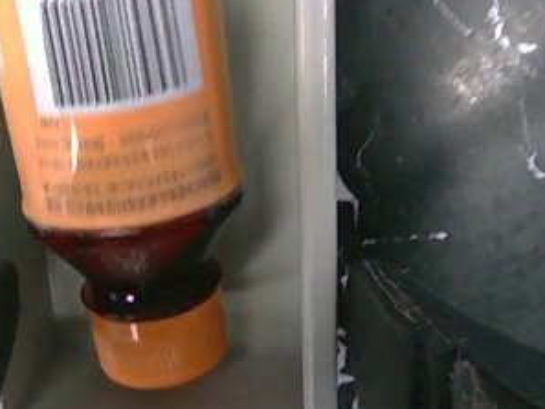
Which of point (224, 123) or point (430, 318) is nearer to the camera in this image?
point (430, 318)

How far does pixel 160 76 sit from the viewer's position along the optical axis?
4.67 inches

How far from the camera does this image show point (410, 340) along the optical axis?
0.347 ft

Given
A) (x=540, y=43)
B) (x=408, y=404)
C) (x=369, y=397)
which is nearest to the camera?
(x=408, y=404)

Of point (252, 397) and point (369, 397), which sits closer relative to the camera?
point (369, 397)

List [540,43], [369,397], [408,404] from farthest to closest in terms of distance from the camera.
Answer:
[540,43] > [369,397] > [408,404]

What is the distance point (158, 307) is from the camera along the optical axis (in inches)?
5.38

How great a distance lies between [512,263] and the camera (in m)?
0.171

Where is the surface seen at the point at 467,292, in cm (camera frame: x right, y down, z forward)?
(4.6, 2.1, 17.4)

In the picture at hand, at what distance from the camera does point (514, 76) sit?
15.6 centimetres

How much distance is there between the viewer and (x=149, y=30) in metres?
0.116

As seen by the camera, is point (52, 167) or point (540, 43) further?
point (540, 43)

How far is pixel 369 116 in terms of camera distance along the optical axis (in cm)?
16.1

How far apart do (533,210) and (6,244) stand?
0.381 feet

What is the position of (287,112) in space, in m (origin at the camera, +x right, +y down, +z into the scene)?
(0.003, -0.020, 0.161)

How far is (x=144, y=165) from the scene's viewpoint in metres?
0.122

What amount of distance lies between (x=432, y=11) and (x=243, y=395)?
0.095 metres

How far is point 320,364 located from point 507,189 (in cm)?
6.1

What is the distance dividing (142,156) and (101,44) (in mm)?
20

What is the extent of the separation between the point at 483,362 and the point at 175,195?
59mm

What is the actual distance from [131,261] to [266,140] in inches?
1.94

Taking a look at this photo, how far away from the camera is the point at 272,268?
0.573 ft

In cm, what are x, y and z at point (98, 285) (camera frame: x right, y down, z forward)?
(-3.4, 1.5, 13.7)
